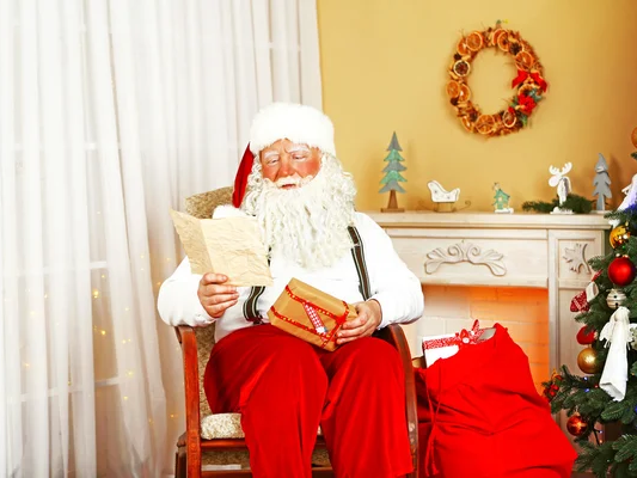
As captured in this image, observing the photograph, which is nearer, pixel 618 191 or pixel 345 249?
pixel 345 249

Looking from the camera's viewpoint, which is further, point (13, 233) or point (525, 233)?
point (525, 233)

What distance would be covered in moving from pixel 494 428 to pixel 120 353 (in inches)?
57.3

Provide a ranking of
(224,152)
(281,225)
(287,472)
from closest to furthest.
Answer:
(287,472)
(281,225)
(224,152)

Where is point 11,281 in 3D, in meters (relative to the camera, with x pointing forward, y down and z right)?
(2.96, 0.14, -1.02)

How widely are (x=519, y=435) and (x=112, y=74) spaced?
1957 mm

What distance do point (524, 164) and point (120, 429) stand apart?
211 cm

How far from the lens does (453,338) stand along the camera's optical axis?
272cm

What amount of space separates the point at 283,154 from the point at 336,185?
0.67 ft

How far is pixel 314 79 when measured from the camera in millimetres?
4348

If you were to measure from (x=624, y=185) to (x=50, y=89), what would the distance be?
7.81ft

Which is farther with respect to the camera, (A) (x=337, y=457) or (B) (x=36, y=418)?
(B) (x=36, y=418)

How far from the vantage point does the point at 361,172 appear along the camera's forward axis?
451cm

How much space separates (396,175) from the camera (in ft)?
13.4

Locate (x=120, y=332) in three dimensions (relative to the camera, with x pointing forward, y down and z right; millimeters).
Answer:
(3288, 345, -730)

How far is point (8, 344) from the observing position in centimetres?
295

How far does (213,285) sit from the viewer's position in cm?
252

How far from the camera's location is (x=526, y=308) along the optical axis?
13.7 feet

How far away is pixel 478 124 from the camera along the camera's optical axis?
4.10 m

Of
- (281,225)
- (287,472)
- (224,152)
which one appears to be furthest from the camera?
(224,152)

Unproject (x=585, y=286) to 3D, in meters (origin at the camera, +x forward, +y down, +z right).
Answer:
(3.63, 0.19, 1.08)

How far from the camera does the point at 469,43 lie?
13.4 ft

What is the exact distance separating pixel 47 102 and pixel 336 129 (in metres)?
1.80
